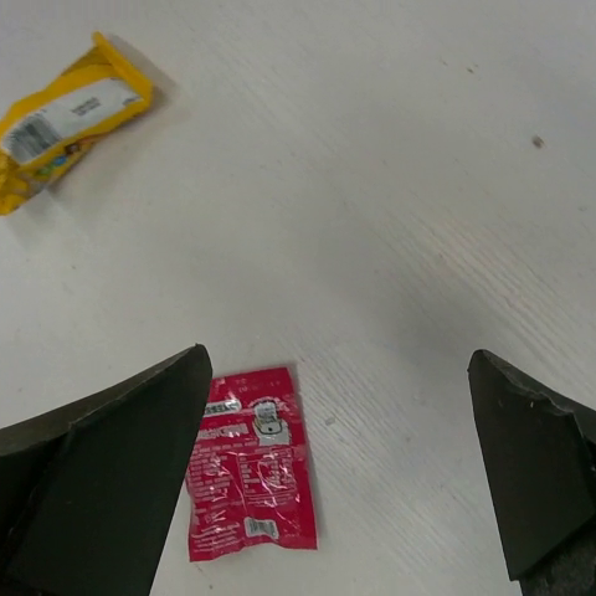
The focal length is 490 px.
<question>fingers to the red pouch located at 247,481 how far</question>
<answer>17.7 cm away.</answer>
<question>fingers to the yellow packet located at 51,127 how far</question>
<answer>25.1 cm away.</answer>
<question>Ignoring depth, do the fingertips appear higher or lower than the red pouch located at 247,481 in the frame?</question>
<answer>The fingertips are higher in the frame.</answer>
